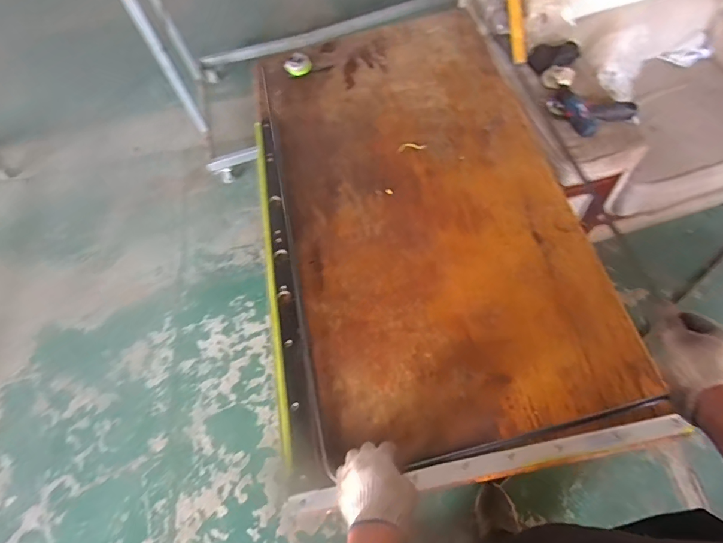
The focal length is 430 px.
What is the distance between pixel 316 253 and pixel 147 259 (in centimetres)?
127.7

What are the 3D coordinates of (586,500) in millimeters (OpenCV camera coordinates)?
(673, 682, 1265)

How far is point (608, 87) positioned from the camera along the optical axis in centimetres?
131.3

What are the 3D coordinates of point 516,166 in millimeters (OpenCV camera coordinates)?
(331, -223, 903)

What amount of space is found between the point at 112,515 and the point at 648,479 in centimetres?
169.1

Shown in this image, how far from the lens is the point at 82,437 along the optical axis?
5.144 ft

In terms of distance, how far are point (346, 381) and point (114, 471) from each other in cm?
120.0

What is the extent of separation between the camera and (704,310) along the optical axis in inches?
58.62

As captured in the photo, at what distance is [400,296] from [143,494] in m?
1.23

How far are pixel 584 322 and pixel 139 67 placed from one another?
2.33 metres

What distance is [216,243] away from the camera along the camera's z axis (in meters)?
1.91

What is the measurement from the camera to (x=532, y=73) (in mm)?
1295

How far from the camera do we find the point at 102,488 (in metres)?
1.45

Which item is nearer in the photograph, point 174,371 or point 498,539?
point 498,539

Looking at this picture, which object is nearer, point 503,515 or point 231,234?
point 503,515

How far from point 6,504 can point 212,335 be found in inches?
34.28

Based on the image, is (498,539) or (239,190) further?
(239,190)

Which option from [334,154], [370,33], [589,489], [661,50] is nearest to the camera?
[334,154]

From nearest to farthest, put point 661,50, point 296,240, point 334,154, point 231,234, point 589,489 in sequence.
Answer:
point 296,240, point 334,154, point 589,489, point 661,50, point 231,234

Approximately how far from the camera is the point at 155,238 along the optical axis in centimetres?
189.6

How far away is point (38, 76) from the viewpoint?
2079 millimetres

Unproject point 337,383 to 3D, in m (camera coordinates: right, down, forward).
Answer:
(-0.043, 0.200, 0.764)

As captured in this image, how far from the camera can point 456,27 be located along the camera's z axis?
113.0cm
